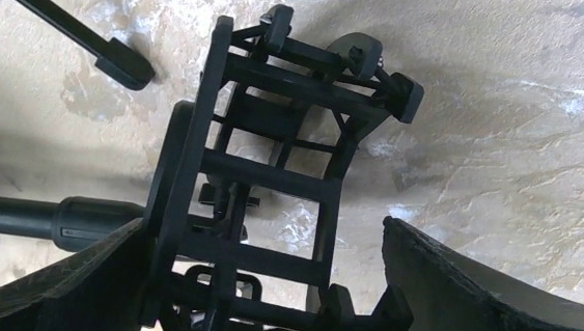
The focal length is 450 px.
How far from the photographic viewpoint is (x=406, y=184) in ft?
0.559

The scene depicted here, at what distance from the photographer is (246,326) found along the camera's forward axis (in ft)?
0.368

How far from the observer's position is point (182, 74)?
18.6 cm

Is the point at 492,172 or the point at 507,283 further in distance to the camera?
the point at 492,172

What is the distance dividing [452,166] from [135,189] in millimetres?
149

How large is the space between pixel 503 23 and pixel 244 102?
3.36 inches

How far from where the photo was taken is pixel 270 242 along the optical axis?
0.672ft

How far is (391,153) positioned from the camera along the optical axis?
16.8cm

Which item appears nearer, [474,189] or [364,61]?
[364,61]

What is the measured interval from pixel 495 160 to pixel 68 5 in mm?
184

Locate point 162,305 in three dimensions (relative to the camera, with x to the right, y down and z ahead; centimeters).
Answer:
(-3.2, 3.5, 10.9)

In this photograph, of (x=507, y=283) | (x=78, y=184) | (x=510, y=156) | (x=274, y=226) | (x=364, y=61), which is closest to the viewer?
(x=507, y=283)

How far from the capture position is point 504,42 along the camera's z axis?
5.54 inches

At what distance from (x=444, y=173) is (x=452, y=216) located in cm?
1.7

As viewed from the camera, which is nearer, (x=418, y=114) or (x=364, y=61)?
(x=364, y=61)

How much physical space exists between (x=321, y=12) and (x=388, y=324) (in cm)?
10.4

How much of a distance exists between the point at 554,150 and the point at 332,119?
73mm

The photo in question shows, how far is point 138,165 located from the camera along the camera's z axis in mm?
215

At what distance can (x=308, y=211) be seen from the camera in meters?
0.191

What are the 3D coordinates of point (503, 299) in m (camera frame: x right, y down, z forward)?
(0.036, 0.023, 0.078)

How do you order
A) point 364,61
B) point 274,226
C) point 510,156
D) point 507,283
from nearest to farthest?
point 507,283
point 364,61
point 510,156
point 274,226

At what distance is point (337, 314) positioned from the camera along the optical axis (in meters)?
0.101

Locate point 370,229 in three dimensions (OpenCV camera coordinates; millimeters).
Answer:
(32, 26, 183)
